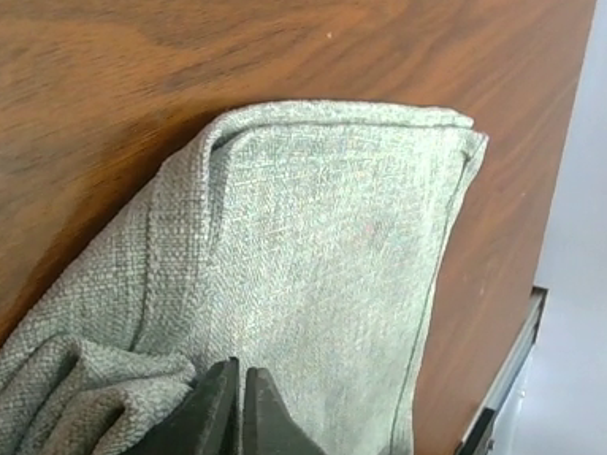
How far does the camera sit from the napkin at pixel (328,238) (m)? Digits only. 0.191
which one is more distant the spot at pixel (241,160) or the spot at pixel (333,244) spot at pixel (333,244)
If I'm looking through this camera, how far away is the spot at pixel (398,186) (m)? Digits only. 0.229
